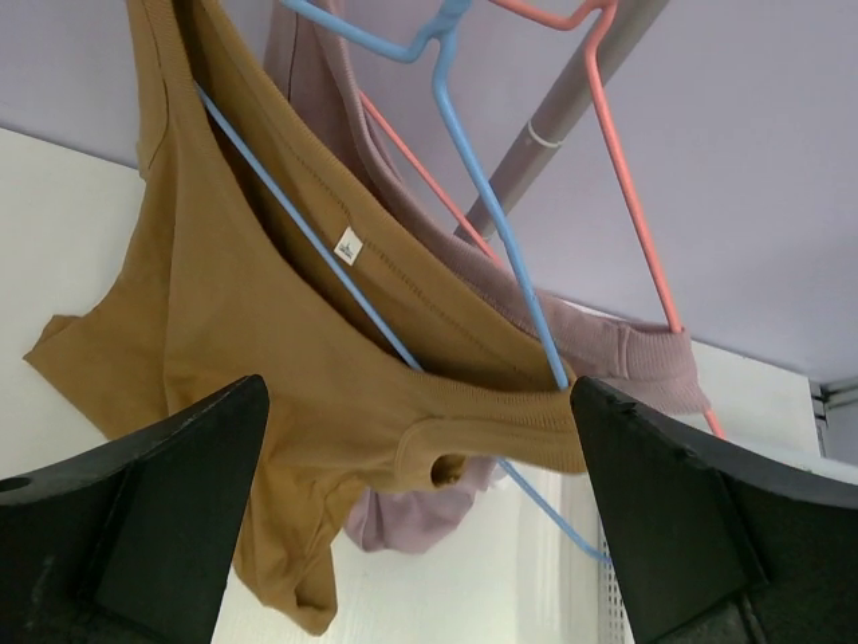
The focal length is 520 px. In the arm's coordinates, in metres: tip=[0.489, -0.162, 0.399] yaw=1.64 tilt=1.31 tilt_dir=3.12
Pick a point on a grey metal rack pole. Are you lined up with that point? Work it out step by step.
Grey metal rack pole: at (567, 99)
Where the gripper would land if it went straight down: (290, 511)
Offset right in the picture ≈ 0.071 m
Offset up in the picture ≈ 0.152 m
Picture right, in the arm's axes = (cos(yaw), sin(yaw)) = (cos(1.64), sin(1.64)) = (-0.069, 0.998)
Picture up, in the arm's axes = (-sin(yaw), cos(yaw)) = (-0.998, -0.069)
Move = offset right × picture right + offset up × picture up = 0.071 × (-0.069, 0.998) + 0.152 × (-0.998, -0.069) = (-0.157, 0.060) m
Goal = tip + move = (0.489, -0.162) + (-0.157, 0.060) = (0.332, -0.102) m
Distance to move = √((-0.157)² + 0.060²) = 0.168 m
Lined up (within 0.02 m)? 0.168 ≥ 0.02, so no
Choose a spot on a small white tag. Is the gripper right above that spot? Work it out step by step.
Small white tag: at (350, 244)
Where the gripper would land if it went straight down: (290, 511)
Offset right in the picture ≈ -0.014 m, after correcting for the viewing angle (in raw pixels, the point is right of the landing spot)
Offset up in the picture ≈ 0.088 m
Picture right, in the arm's axes = (cos(yaw), sin(yaw)) = (cos(1.64), sin(1.64)) = (-0.069, 0.998)
Picture up, in the arm's axes = (-sin(yaw), cos(yaw)) = (-0.998, -0.069)
Move = offset right × picture right + offset up × picture up = -0.014 × (-0.069, 0.998) + 0.088 × (-0.998, -0.069) = (-0.087, -0.020) m
Goal = tip + move = (0.489, -0.162) + (-0.087, -0.020) = (0.402, -0.182) m
Distance to move = √((-0.087)² + (-0.020)²) = 0.089 m
Lined up (within 0.02 m)? 0.089 ≥ 0.02, so no
